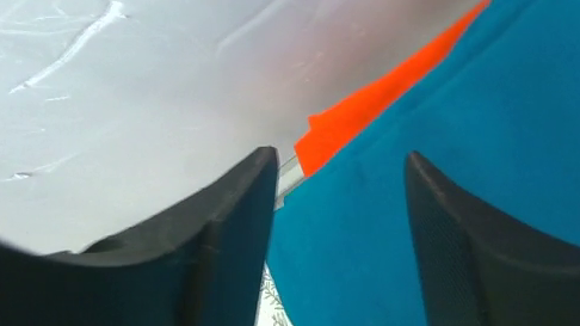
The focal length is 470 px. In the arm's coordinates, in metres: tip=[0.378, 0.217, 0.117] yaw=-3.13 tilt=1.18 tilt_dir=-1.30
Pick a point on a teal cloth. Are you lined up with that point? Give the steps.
Teal cloth: at (578, 109)
Going straight down, the gripper lands at: (406, 173)
Error right in the image ≈ 0.066 m
Error up in the image ≈ 0.019 m
Image right, in the arm's axes = (cos(yaw), sin(yaw)) = (cos(-3.13), sin(-3.13)) = (-1.000, -0.012)
Image up, in the arm's axes = (-sin(yaw), cos(yaw)) = (0.012, -1.000)
Move = error right × image right + error up × image up = 0.066 × (-1.000, -0.012) + 0.019 × (0.012, -1.000) = (-0.066, -0.020) m
New position = tip + move = (0.378, 0.217) + (-0.066, -0.020) = (0.312, 0.197) m
Distance to move = √((-0.066)² + (-0.020)²) = 0.069 m
Lined up (within 0.02 m)? 0.069 ≥ 0.02, so no
